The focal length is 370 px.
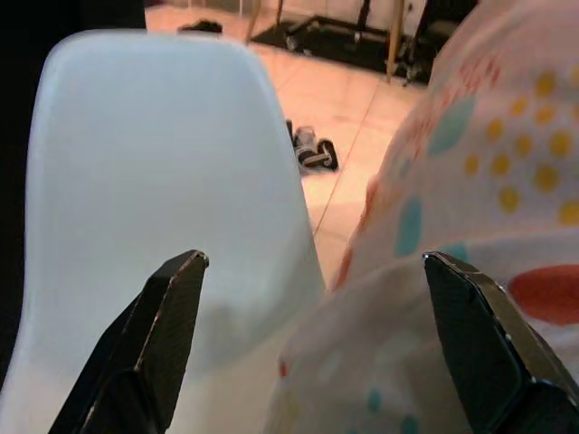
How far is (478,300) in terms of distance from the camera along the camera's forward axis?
83 millimetres

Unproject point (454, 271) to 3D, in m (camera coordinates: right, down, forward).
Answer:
(0.041, 0.014, 0.094)

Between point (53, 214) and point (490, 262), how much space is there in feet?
1.329

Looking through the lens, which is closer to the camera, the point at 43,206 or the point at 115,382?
the point at 115,382

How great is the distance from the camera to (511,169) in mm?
139

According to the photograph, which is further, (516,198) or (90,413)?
(516,198)

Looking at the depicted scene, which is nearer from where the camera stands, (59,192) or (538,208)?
(538,208)

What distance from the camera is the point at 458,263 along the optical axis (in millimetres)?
98

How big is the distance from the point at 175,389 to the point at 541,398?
0.074 metres

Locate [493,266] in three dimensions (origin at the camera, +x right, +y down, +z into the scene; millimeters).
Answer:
(58, 14, 106)

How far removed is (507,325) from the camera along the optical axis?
7.6 cm

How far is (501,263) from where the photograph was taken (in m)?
0.108

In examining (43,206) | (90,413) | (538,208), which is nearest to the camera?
(90,413)

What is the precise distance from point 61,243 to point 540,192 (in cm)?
42.3

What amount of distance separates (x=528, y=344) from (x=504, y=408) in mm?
13

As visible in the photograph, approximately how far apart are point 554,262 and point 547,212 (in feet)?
0.065

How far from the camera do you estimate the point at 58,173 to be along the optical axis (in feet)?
1.214

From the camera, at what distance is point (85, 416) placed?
66 millimetres

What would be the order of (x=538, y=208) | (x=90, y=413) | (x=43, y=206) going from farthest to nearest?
1. (x=43, y=206)
2. (x=538, y=208)
3. (x=90, y=413)

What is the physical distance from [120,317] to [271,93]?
0.390m

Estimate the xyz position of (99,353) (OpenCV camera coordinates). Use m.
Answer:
(-0.037, 0.026, 0.071)

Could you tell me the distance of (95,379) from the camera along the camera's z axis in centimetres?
6.5

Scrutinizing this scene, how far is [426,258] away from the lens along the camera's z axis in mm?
108
